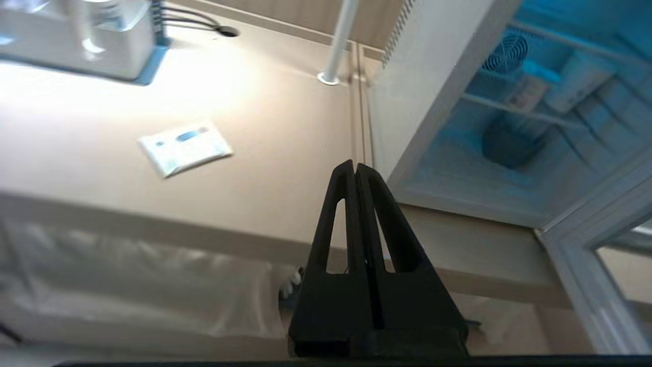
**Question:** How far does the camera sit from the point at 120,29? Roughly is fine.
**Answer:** Roughly 23 inches.

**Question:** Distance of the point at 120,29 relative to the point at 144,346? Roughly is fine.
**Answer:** Roughly 36 inches.

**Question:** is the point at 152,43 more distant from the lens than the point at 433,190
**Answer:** Yes.

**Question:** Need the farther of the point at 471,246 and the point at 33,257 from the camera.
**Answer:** The point at 33,257.

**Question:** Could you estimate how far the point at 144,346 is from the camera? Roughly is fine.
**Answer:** Roughly 41 inches.

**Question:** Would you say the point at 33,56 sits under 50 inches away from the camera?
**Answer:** Yes.

